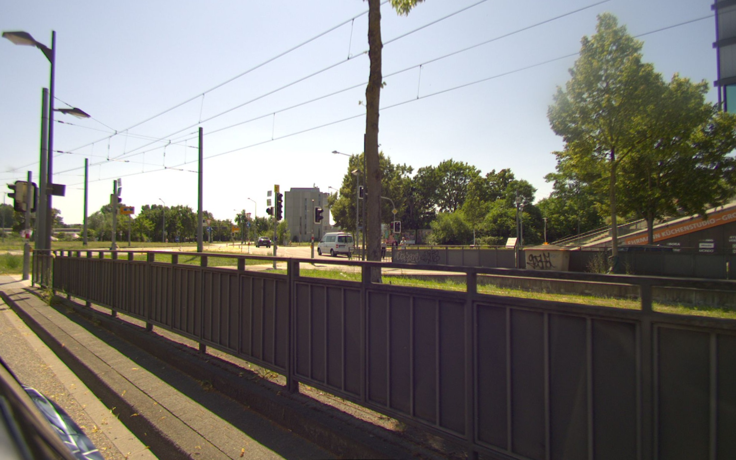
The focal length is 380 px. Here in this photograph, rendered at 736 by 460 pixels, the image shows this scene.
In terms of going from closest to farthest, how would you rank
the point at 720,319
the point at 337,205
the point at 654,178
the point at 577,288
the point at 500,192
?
the point at 720,319 < the point at 577,288 < the point at 654,178 < the point at 337,205 < the point at 500,192

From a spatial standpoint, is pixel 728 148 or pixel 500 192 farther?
pixel 500 192

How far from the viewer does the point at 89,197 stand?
124ft

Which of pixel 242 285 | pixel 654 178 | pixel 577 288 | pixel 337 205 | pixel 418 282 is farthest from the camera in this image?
pixel 337 205

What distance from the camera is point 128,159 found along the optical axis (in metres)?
22.1

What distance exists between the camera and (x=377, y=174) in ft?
142

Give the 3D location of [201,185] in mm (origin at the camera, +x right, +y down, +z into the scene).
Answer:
(-10902, -2825, 25836)

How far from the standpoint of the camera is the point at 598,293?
9591 millimetres

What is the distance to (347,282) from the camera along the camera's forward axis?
486 inches

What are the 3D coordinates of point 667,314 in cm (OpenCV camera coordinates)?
(570, 155, 714)

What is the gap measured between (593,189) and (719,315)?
228 ft

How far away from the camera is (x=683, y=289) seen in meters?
8.49

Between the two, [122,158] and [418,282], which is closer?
[418,282]

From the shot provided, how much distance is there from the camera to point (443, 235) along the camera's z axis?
215 feet

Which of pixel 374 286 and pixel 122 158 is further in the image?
pixel 122 158

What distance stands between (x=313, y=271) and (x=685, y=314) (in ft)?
39.9

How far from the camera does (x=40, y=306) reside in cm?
693

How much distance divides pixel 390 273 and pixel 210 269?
28.4 feet

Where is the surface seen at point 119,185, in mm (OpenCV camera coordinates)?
(-8838, -1541, 13940)

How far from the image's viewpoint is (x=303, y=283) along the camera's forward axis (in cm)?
1204

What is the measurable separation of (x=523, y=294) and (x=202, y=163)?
22488mm

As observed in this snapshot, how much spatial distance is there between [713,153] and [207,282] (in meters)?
15.1

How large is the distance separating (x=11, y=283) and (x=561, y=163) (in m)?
70.8
